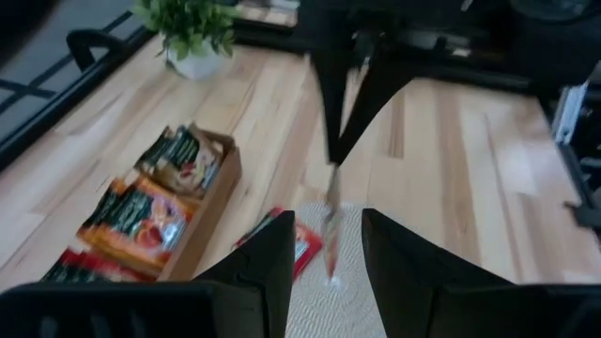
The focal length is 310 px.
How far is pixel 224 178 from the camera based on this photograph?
0.342m

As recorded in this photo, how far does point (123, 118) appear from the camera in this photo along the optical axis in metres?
0.444

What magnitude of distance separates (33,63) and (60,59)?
147 mm

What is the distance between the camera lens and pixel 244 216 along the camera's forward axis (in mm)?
353

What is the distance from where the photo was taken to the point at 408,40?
0.147 m

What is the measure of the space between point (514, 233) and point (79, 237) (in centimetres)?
45.0

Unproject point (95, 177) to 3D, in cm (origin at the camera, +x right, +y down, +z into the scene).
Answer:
(-25.7, 0.7, 37.5)

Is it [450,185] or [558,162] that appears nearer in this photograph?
[450,185]

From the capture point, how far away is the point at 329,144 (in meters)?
0.182

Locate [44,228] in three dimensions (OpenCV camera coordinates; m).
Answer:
(-0.282, 0.062, 0.329)

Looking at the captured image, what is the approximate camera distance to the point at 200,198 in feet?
1.049

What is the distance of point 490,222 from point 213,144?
1.121 ft

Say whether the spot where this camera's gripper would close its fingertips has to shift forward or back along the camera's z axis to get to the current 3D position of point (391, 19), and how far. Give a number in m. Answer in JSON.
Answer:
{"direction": "forward", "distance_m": 0.035}

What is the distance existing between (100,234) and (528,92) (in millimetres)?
659

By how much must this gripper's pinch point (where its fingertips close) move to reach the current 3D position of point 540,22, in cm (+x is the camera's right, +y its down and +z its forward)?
(8.7, -8.0, 1.3)

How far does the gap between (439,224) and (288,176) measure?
0.632ft

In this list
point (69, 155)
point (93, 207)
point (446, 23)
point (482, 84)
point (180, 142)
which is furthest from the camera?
point (482, 84)

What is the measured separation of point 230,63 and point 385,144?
1.029 ft

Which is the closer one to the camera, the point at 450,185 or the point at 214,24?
the point at 450,185

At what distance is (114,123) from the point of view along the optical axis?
436mm

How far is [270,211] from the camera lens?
349 millimetres

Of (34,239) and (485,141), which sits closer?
(34,239)

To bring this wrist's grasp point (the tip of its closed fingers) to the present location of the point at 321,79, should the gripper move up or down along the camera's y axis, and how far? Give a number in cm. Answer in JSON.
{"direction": "up", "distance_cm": 6.8}

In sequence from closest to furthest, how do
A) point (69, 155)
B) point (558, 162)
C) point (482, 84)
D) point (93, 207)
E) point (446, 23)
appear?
point (446, 23) < point (93, 207) < point (69, 155) < point (558, 162) < point (482, 84)

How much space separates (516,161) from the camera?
431 mm

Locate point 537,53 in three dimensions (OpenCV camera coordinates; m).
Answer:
(0.100, -0.051, 0.128)

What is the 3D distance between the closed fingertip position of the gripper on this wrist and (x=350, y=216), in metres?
0.249
